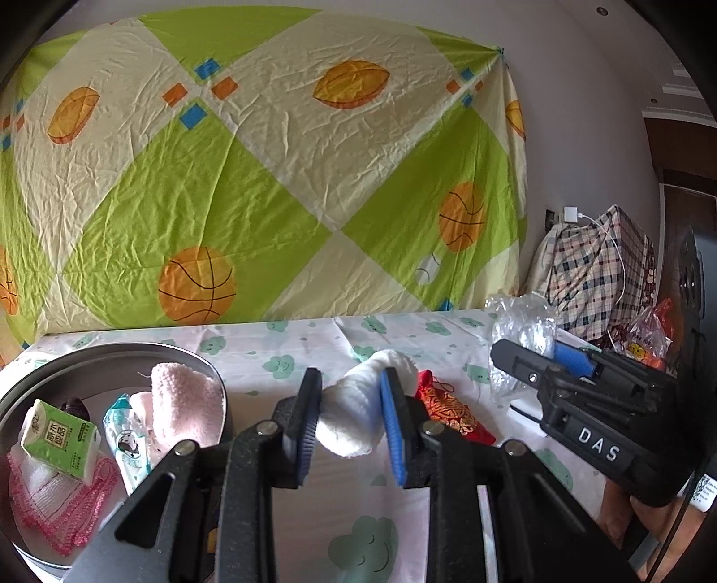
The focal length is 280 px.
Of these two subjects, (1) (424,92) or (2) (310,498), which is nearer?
(2) (310,498)

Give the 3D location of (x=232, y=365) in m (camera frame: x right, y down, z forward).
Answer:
(-0.161, 0.080, 0.344)

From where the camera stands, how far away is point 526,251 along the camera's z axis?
658mm

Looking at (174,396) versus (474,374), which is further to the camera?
(474,374)

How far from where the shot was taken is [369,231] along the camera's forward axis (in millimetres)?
500

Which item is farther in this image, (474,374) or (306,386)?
(474,374)

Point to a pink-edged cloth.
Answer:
(54, 507)

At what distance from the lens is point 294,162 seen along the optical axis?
1.307ft

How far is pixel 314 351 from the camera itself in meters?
0.40

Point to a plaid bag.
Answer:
[596, 273]

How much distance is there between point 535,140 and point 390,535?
934mm

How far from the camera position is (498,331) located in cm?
15.3

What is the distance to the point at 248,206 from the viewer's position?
397 mm

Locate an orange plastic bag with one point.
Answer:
[650,336]

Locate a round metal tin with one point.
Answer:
(112, 357)

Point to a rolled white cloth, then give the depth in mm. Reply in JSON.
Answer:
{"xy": [359, 417], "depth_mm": 109}

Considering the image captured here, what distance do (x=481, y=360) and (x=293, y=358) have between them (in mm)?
281

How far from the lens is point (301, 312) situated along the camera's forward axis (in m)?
0.52

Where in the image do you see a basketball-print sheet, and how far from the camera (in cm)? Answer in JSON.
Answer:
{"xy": [269, 179], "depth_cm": 39.4}

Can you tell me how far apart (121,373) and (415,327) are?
0.48 m

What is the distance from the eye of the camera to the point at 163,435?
0.14 m

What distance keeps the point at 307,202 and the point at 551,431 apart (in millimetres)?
443

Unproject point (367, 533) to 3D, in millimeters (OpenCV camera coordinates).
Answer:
(11, 151, 136)
